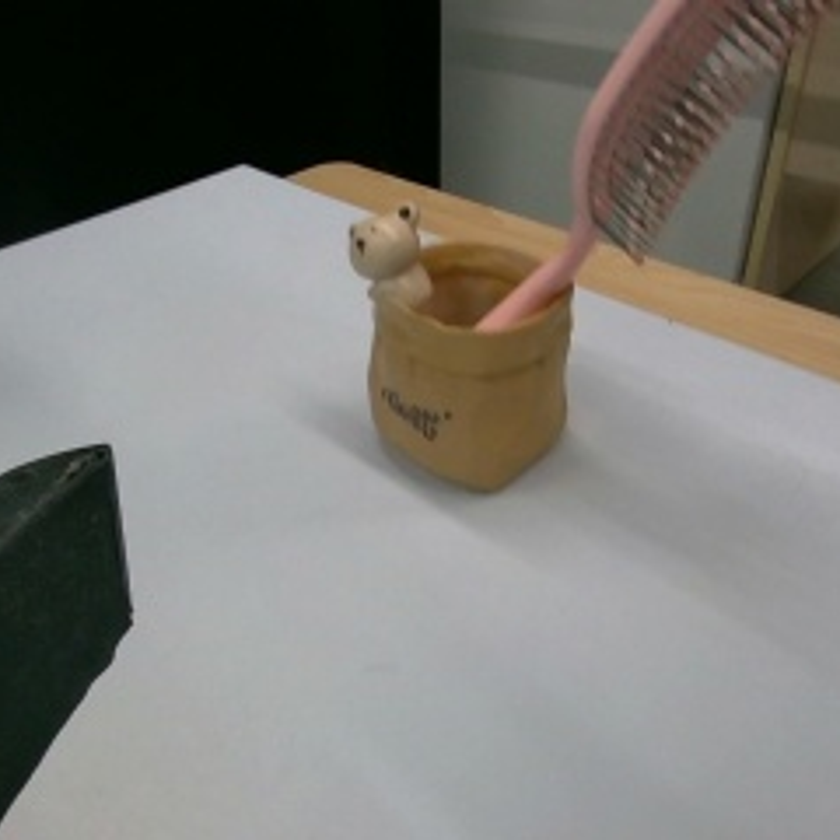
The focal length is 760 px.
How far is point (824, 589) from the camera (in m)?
0.262
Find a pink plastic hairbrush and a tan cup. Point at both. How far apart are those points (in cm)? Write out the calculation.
Pink plastic hairbrush: at (705, 47), depth: about 22.4 cm
Tan cup: at (467, 386), depth: about 27.7 cm
Offset in the image plane: about 11.9 cm
Depth offset = 27.7 - 22.4 = 5.3 cm
Straight-line distance = sqrt(offset in the image plane^2 + depth offset^2) = sqrt(11.9^2 + 5.3^2) = 13.0 cm
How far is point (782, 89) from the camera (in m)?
1.264
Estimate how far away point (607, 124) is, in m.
0.231
